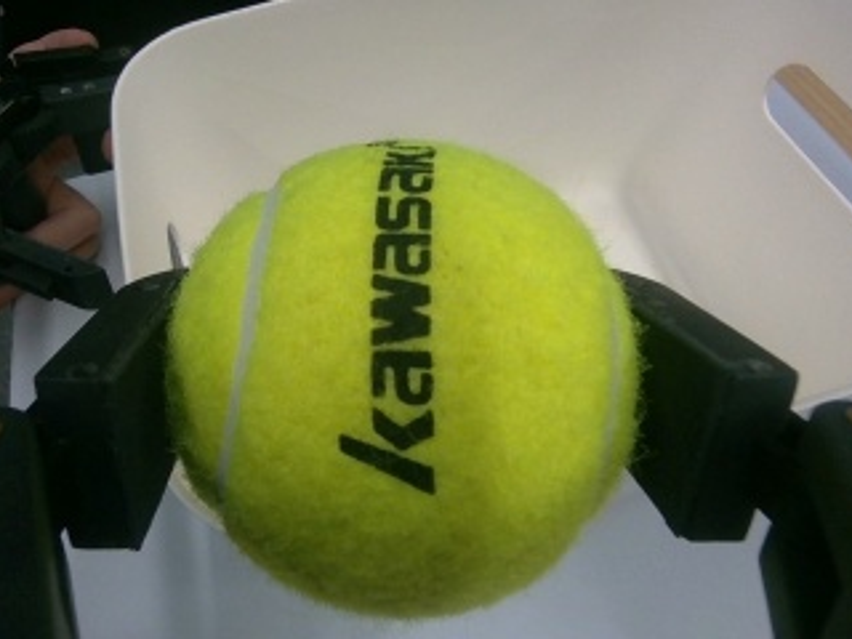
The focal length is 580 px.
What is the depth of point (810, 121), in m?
0.370
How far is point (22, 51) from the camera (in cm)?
26.0
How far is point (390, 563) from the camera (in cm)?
6.7
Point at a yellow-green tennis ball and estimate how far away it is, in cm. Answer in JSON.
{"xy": [403, 336], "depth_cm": 6.7}
